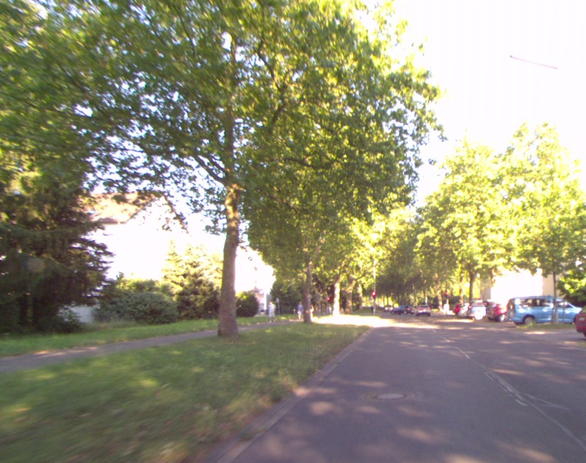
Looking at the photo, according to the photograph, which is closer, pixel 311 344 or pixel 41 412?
pixel 41 412

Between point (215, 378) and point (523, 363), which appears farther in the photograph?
point (523, 363)

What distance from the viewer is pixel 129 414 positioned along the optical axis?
6.39m

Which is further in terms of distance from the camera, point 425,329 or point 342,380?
point 425,329

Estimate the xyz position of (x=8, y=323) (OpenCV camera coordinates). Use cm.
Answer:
(-1374, 503, 2753)

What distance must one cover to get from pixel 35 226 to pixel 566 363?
1072 inches

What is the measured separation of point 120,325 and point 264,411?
3345 centimetres

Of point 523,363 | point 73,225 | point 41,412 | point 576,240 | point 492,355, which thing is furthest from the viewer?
point 73,225

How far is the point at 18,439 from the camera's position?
5.83 meters

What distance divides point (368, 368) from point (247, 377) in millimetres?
3661

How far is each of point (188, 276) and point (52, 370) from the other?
41159mm

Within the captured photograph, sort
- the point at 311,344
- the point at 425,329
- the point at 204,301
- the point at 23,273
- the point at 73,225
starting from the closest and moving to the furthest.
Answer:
the point at 311,344, the point at 23,273, the point at 425,329, the point at 73,225, the point at 204,301

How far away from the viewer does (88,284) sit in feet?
89.2

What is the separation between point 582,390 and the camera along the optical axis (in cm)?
713

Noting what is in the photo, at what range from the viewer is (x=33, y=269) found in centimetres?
2411

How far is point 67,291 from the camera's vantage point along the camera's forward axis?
27.5 meters

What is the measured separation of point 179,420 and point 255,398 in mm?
1891

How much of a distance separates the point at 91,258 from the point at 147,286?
45.2 ft

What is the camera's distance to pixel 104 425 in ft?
20.7

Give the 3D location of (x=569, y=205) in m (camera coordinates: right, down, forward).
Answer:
(14.79, -1.57, 22.80)

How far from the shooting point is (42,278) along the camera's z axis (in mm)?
23775

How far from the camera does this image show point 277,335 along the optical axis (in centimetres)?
2083

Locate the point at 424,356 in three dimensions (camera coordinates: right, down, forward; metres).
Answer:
(4.12, 3.85, 13.68)
